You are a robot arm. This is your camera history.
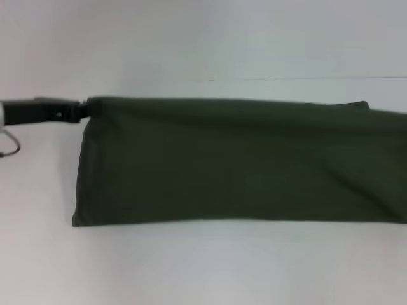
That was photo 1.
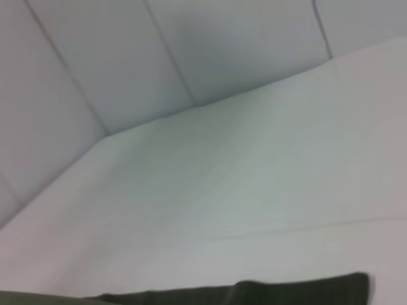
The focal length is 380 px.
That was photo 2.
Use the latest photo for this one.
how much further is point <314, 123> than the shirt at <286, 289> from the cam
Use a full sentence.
The extra depth of point <314, 123> over the shirt at <286, 289> is 296 millimeters.

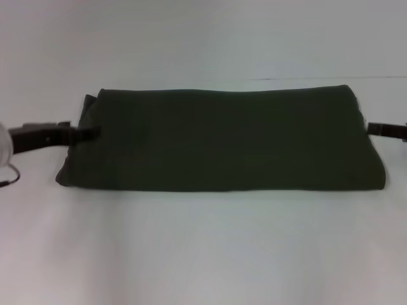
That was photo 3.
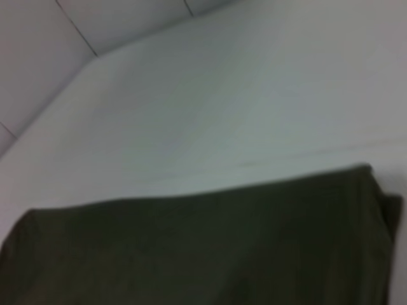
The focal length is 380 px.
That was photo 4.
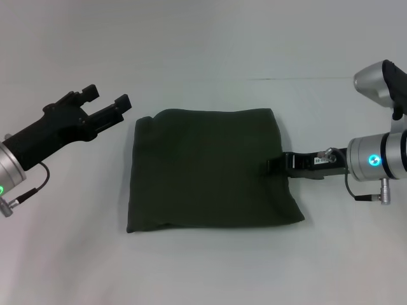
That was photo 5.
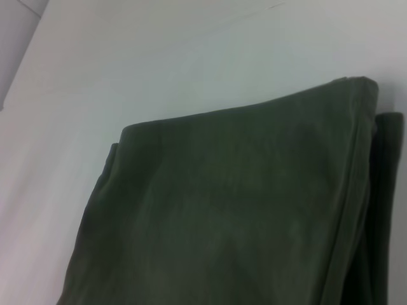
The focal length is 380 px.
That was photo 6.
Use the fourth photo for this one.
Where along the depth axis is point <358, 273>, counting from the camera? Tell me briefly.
The picture puts point <358, 273> at a depth of 280 millimeters.

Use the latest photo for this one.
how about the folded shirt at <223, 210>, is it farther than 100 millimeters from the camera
Yes

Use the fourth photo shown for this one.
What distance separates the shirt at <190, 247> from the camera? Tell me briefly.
The shirt at <190, 247> is at a depth of 386 millimeters.

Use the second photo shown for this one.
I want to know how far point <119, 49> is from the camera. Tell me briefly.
Looking through the camera, point <119, 49> is about 1094 millimeters away.

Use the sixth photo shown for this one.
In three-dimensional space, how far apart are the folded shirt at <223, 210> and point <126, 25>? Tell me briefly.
The folded shirt at <223, 210> and point <126, 25> are 371 millimeters apart.

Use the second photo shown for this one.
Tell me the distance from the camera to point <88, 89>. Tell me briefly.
The camera sees point <88, 89> at a depth of 1223 millimeters.

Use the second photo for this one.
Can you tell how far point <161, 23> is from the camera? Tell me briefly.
From the lens, point <161, 23> is about 1008 millimeters away.

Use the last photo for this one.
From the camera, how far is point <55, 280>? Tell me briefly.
From the lens, point <55, 280> is about 375 millimeters away.

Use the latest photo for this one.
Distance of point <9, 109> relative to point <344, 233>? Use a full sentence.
Measured in 3D, the distance from point <344, 233> to point <9, 109> is 659 millimeters.

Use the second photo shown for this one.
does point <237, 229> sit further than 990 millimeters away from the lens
No

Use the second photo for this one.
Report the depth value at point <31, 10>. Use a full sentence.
From where the picture was taken, point <31, 10> is about 1103 millimeters away.

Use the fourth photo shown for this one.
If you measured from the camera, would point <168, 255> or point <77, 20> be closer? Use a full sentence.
From the camera's viewpoint, the closer of point <168, 255> and point <77, 20> is point <168, 255>.

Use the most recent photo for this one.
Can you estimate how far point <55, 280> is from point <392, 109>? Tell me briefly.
Between point <392, 109> and point <55, 280>, the distance is 329 millimeters.

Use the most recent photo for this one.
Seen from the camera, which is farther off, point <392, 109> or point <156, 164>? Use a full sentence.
Between point <156, 164> and point <392, 109>, the one that lies farther from the camera is point <156, 164>.

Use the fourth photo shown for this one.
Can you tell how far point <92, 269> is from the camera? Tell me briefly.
The camera depth at point <92, 269> is 439 millimeters.

